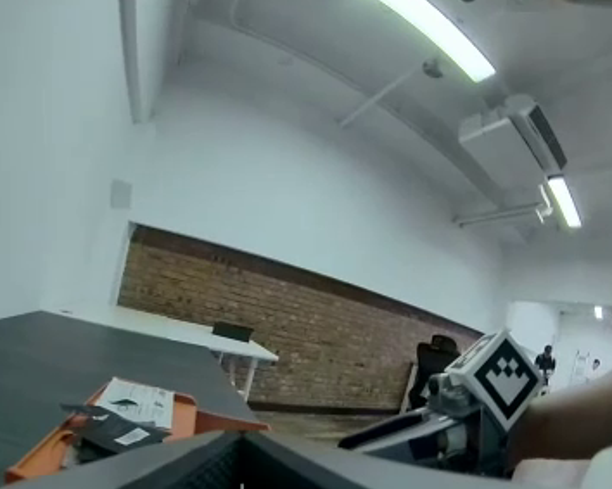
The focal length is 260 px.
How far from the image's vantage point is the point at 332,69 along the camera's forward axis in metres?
2.130

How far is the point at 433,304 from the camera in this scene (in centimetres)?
301.7

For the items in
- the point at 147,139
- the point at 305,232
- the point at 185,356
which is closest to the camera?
the point at 185,356

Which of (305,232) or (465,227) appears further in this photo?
(465,227)

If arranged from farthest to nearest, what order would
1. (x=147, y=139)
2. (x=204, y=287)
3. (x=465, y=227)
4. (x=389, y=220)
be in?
(x=465, y=227) → (x=389, y=220) → (x=204, y=287) → (x=147, y=139)

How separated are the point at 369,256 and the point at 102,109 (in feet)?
7.665

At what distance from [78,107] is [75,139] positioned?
0.424 feet

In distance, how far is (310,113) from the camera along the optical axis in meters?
2.488

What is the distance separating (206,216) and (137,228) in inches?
21.09

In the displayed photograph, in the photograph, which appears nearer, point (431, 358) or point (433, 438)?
point (433, 438)

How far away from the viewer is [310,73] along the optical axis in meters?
2.192

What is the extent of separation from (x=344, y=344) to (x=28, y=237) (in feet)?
8.295

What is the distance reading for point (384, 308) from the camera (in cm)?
278.0

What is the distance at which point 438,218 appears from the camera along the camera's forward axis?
3.234 metres

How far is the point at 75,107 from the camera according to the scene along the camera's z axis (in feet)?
2.395

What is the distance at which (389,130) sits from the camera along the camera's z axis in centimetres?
270.8

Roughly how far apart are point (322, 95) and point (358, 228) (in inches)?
49.95

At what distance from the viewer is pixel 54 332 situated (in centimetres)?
53.4

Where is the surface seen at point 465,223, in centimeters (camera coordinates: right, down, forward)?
(210.0, -33.5, 342.1)

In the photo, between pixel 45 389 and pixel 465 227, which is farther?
pixel 465 227

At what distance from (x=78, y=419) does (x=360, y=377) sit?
2.779 metres

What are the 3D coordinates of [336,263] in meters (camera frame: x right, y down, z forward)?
(0.271, 0.164, 2.379)

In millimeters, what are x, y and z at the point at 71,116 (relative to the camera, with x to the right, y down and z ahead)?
(-819, -543, 723)
